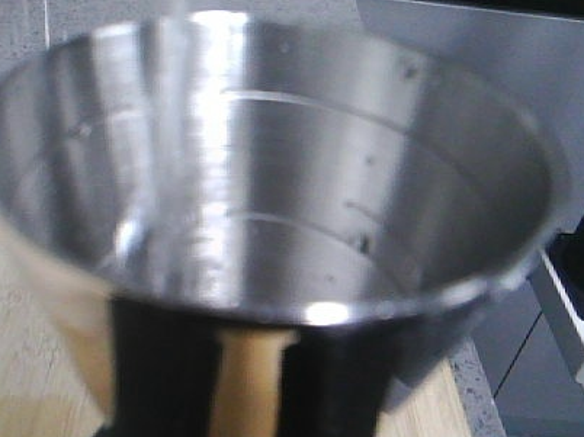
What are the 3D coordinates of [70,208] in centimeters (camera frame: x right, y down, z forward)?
(-3.1, -0.1, 9.9)

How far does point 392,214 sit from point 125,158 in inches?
1.65

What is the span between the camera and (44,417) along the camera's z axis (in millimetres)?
198

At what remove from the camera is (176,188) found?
0.381ft

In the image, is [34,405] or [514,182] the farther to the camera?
[34,405]

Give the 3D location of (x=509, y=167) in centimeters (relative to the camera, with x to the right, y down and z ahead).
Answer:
(2.7, -0.6, 9.3)

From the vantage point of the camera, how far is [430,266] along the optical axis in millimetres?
107

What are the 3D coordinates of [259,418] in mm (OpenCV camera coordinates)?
(-3, 17, 61)

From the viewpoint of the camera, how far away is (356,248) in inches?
4.66

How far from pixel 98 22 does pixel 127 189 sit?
1.193 ft

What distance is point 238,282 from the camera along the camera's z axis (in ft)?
0.419

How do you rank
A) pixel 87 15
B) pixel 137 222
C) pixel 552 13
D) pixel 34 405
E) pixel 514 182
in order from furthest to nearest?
pixel 552 13
pixel 87 15
pixel 34 405
pixel 137 222
pixel 514 182

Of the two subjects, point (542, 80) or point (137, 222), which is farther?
point (542, 80)

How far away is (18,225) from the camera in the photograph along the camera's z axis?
0.277 ft

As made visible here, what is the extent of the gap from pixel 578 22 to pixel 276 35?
73.2cm

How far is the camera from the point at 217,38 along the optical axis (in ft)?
0.351

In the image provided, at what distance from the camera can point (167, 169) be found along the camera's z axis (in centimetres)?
11.3

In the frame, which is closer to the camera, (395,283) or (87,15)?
(395,283)

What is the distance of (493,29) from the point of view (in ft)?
2.492

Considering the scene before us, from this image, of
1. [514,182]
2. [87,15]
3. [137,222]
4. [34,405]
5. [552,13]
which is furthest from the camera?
[552,13]

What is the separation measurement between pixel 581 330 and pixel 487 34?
411mm

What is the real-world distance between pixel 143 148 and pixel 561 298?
403 millimetres

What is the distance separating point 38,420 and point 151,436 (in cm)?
14.9
